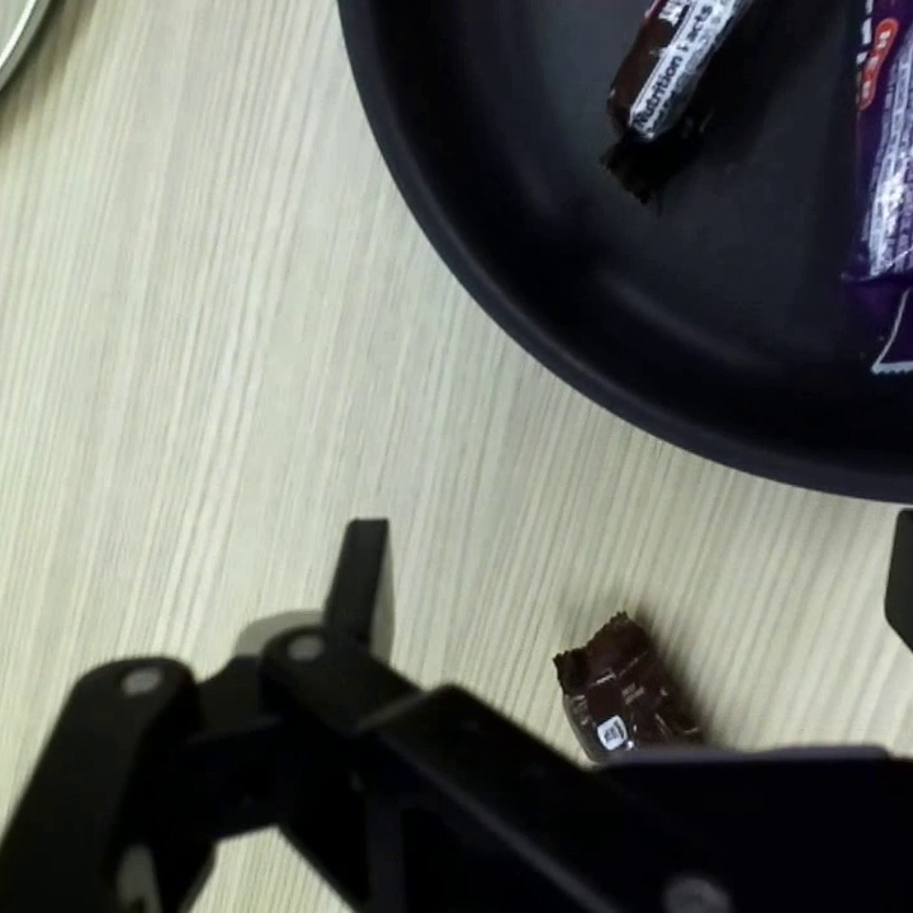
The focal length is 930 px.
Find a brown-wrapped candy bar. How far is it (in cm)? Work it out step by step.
Location: (632, 703)
Edges: (573, 730), (673, 672)
Span in the image = sqrt((673 - 573)**2 + (730 - 672)**2) = 116 px
Real span ~ 3.4 cm
Distance = focal length * real span / span in the image = 930 * 3.4 / 116 = 27.3 cm
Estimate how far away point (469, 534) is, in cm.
29.6
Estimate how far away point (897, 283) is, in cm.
22.9
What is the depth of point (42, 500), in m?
0.352
